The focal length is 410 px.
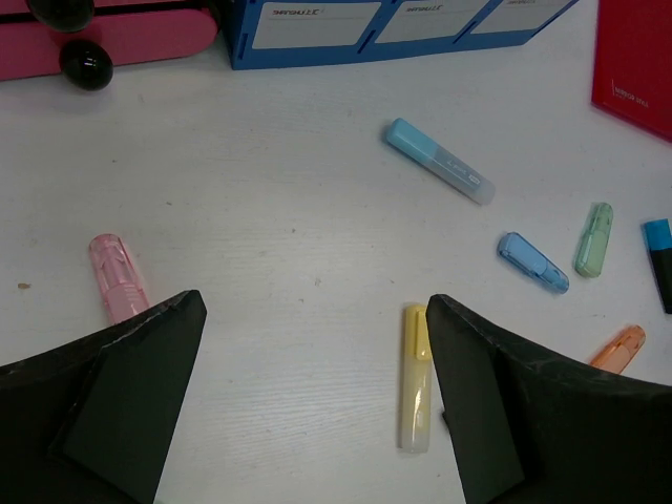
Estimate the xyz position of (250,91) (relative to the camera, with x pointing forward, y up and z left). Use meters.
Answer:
(0.333, 0.133, 0.063)

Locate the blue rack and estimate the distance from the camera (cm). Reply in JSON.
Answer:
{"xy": [315, 32], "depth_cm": 30.5}

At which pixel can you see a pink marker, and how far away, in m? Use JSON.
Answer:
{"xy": [119, 277], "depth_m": 0.274}

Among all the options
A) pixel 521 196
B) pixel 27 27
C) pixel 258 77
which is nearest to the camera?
pixel 27 27

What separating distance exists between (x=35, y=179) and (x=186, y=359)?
0.734 feet

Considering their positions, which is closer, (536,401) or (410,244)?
(536,401)

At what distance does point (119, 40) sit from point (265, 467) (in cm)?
31.6

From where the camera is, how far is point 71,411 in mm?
76

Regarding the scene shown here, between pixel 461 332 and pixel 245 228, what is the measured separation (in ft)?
0.762

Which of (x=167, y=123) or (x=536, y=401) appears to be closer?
(x=536, y=401)

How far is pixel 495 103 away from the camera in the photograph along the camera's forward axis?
0.415m

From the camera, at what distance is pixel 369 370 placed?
0.335 m

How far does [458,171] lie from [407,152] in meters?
0.050

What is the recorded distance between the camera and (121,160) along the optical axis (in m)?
0.295

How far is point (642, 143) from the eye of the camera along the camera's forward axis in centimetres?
48.2

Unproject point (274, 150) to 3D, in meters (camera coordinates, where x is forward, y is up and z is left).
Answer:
(0.333, 0.085, 0.043)

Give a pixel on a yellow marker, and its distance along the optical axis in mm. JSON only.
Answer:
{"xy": [416, 378], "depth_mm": 333}

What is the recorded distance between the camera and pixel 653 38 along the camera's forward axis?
0.502m

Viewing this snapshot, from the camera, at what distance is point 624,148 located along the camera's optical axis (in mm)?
470

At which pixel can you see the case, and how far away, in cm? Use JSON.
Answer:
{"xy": [126, 42], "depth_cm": 28.0}

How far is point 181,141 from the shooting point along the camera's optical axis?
1.017 feet
